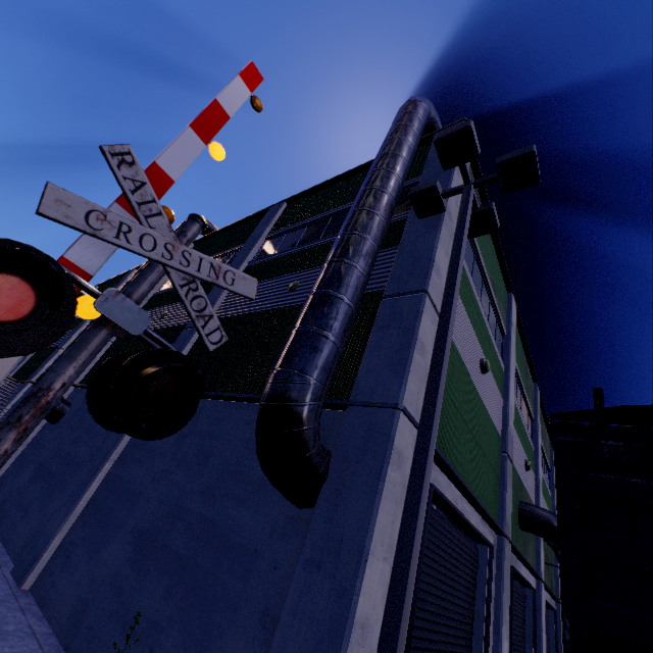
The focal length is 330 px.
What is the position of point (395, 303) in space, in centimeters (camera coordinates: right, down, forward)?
(138, -46, 656)

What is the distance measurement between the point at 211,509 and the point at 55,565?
4.72 meters

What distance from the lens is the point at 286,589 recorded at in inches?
173

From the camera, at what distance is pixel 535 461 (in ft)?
56.6

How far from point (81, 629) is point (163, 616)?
215 cm

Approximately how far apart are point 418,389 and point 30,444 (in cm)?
1608

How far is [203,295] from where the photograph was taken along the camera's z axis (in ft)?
10.8

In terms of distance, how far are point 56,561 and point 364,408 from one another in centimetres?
817

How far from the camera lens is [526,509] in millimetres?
12648

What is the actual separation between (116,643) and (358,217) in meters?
8.33

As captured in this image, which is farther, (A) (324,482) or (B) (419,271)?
(B) (419,271)

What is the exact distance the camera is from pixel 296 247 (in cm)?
1154

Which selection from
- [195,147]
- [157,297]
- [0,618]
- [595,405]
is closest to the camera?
[195,147]

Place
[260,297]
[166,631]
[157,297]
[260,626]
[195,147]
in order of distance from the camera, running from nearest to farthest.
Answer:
[195,147]
[260,626]
[166,631]
[260,297]
[157,297]

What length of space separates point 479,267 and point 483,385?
163 inches

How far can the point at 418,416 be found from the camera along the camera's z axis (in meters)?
5.52

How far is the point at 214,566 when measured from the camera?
5199mm

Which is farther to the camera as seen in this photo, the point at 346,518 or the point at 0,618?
the point at 0,618

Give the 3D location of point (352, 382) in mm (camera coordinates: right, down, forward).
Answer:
(488, 1044, 6129)

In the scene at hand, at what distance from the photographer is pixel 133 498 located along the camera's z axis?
7.43 m

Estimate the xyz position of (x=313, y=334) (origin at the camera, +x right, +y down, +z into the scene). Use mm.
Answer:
(-205, 123, 5258)

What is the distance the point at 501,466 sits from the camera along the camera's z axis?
35.6 feet

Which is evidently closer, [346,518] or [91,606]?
[346,518]
